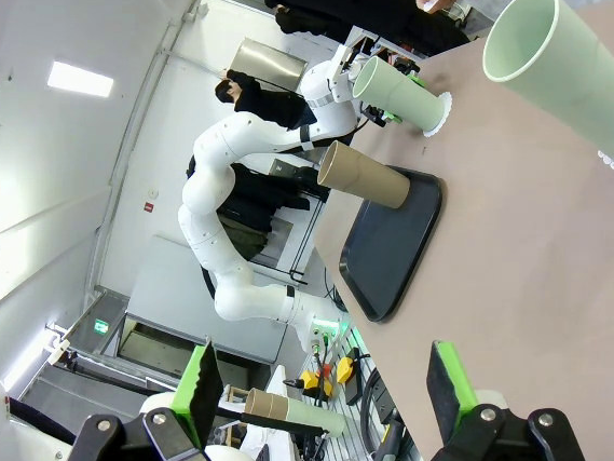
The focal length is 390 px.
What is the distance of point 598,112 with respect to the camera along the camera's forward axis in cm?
22.1

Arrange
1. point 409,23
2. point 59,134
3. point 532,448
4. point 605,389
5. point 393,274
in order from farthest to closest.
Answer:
point 59,134
point 409,23
point 393,274
point 605,389
point 532,448

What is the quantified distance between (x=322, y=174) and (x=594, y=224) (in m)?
0.483

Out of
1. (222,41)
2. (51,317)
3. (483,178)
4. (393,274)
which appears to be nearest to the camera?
(483,178)

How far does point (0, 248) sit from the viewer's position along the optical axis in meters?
2.056

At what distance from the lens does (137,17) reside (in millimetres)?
2960

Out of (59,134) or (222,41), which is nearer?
(59,134)

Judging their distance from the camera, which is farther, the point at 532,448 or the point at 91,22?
the point at 91,22

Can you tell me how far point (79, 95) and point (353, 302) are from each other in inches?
113.75

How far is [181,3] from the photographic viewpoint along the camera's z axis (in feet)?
12.407

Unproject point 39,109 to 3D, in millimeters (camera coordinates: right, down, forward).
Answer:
(-1789, -816, 2098)

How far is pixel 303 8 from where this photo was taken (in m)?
2.435

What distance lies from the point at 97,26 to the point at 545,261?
3151 millimetres

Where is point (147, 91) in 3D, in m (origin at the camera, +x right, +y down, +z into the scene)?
(-1.799, -1.570, 3.968)

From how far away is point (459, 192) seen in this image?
537 mm

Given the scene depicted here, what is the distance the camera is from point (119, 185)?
4271 mm

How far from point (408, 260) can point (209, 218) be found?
593 mm

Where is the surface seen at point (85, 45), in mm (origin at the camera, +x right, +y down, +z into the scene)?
(-1635, -1368, 2342)

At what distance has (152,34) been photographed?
346.6 centimetres

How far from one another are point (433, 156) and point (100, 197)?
13.021 ft

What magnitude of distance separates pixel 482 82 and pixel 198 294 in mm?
4323

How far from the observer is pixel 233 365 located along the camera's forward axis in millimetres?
5082

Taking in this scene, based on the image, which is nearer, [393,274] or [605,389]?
[605,389]
